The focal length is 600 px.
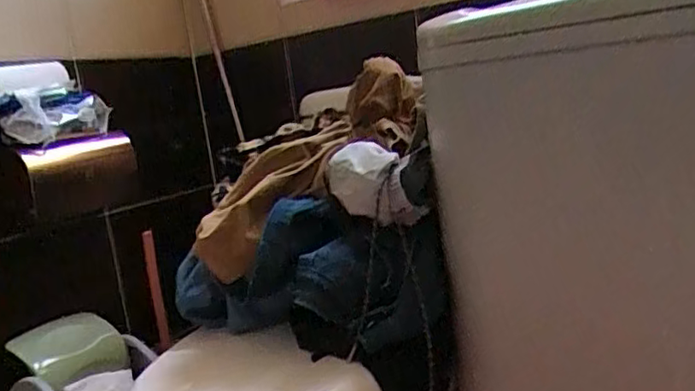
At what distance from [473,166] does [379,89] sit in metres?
0.195

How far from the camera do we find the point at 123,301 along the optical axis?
4.478 ft

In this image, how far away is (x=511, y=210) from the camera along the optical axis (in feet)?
2.133

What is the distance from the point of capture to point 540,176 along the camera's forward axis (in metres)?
0.623

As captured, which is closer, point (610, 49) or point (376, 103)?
point (610, 49)

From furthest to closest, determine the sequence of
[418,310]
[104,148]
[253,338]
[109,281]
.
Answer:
[109,281] → [104,148] → [253,338] → [418,310]

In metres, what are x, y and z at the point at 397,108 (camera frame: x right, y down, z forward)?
(0.069, -0.120, 0.829)

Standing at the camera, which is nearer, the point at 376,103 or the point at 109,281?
the point at 376,103

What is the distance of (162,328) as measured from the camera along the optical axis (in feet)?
4.739

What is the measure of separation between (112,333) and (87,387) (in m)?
0.099

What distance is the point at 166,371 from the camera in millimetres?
734

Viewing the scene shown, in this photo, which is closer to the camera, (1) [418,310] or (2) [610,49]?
(2) [610,49]

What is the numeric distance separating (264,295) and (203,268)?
0.316ft

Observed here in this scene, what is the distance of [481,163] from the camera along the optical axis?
2.147ft

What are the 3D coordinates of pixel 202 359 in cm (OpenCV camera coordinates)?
(-17.7, 20.0, 73.2)

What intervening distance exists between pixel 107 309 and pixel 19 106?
51.9 cm

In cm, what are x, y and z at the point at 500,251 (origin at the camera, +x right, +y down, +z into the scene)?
(16.8, 6.1, 65.8)

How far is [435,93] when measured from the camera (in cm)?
65.1

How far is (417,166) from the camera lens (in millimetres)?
718

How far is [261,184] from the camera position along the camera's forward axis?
700 mm

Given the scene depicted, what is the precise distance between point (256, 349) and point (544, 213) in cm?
36.9

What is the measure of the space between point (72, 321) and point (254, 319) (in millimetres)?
516

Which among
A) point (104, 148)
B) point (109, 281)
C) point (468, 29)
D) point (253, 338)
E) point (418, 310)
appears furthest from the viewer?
point (109, 281)
